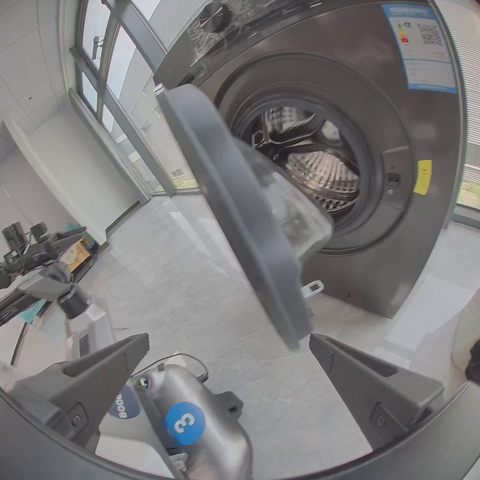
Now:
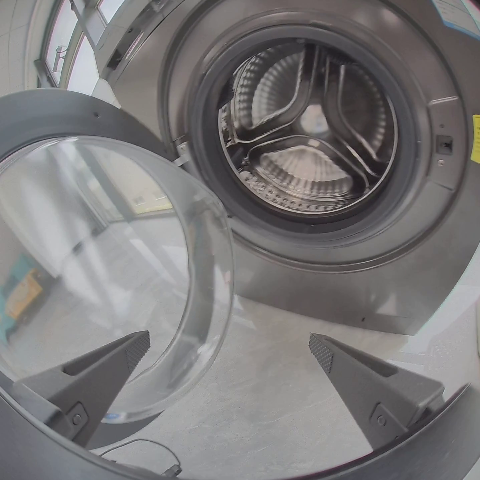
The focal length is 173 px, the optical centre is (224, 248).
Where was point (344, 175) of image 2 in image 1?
[355, 177]
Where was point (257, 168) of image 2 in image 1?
[286, 165]
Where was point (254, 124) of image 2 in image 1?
[284, 130]
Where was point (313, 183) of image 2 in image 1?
[329, 181]
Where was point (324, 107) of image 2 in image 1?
[339, 123]
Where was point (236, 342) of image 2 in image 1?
[254, 300]
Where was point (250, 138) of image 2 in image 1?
[281, 141]
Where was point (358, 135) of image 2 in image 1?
hidden
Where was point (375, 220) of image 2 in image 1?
[346, 223]
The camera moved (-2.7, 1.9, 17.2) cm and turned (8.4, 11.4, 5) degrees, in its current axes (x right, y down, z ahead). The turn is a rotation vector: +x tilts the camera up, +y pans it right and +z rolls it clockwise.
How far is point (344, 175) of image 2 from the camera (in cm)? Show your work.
Match in image 1: (355, 177)
Lens distortion: too large to triangulate
Depth by eye ~ 40.6 cm
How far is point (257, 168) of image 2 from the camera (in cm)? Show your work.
Match in image 1: (286, 165)
Lens distortion: too large to triangulate
Depth by eye ~ 54.9 cm
